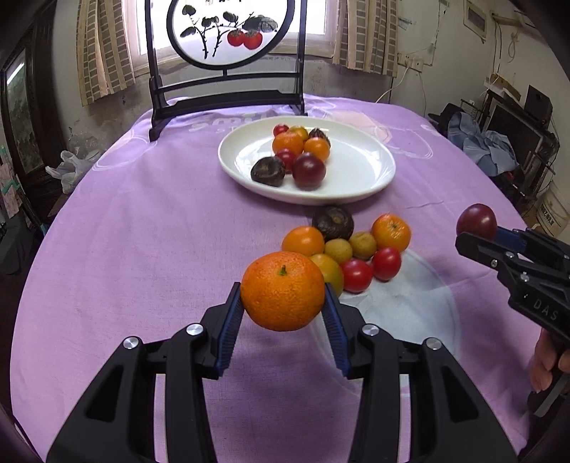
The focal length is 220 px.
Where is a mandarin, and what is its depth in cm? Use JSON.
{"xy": [282, 291], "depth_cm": 9.6}
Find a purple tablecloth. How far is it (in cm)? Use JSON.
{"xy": [149, 228], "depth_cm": 22.0}
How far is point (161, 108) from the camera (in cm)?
40.7
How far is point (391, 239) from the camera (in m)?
0.193
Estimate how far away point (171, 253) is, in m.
0.201
